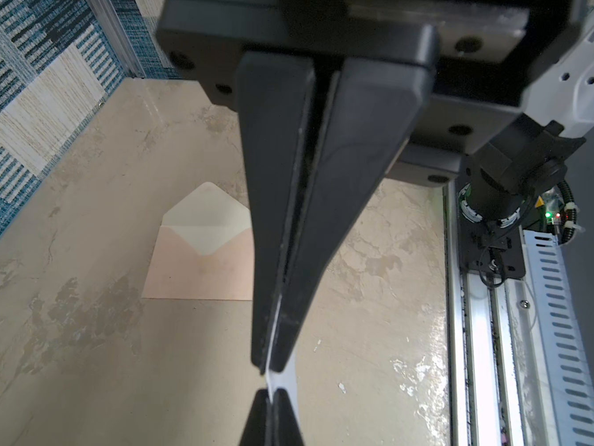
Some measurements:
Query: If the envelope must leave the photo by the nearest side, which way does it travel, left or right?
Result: Left.
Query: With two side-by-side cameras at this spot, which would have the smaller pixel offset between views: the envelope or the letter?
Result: The envelope.
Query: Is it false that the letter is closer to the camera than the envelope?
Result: No.
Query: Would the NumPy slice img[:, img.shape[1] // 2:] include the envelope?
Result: No.
